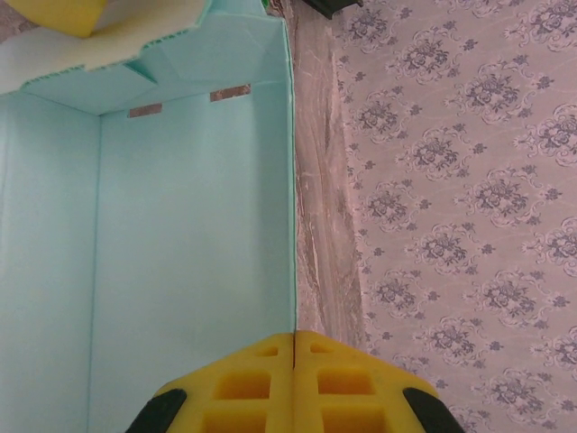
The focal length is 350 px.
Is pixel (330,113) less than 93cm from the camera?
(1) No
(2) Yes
2
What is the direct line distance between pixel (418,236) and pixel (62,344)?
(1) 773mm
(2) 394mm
2
